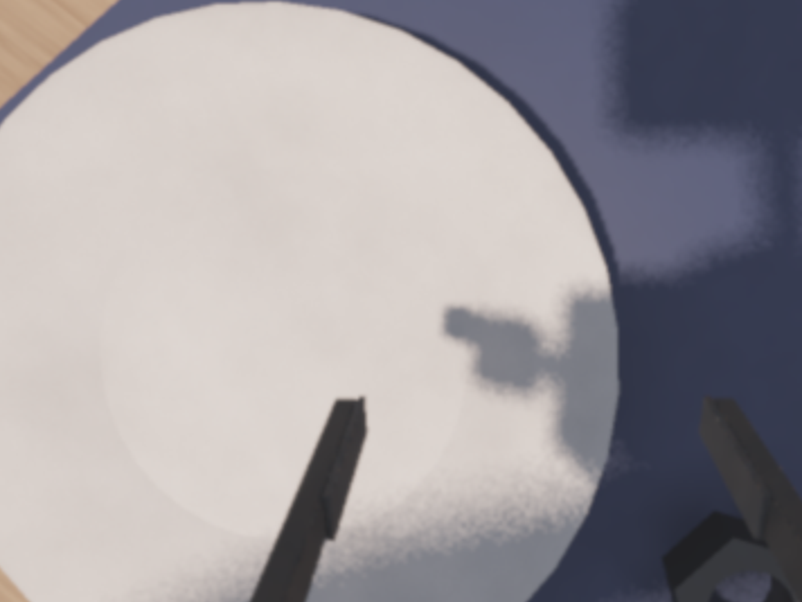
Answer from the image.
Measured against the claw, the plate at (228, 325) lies left.
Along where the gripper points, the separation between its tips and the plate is 6.6 centimetres.
